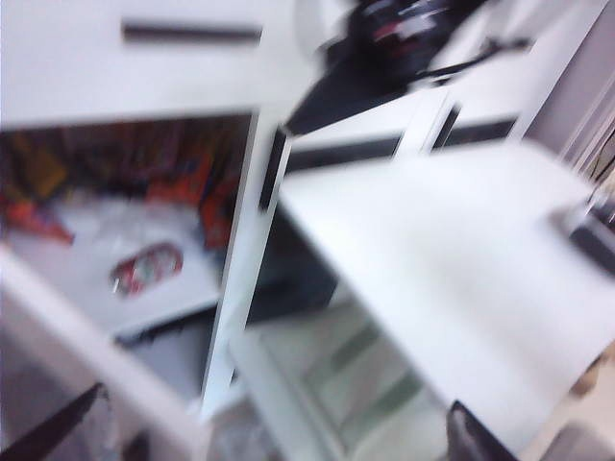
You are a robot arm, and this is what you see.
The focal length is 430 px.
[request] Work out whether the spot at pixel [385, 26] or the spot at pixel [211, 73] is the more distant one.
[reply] The spot at pixel [211, 73]
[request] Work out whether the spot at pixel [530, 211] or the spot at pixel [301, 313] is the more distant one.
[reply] The spot at pixel [301, 313]
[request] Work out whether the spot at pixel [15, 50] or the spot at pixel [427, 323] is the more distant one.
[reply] The spot at pixel [427, 323]
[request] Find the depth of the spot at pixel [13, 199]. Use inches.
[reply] 28.0 in
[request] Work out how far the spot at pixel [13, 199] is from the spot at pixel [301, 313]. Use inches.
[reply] 23.0 in
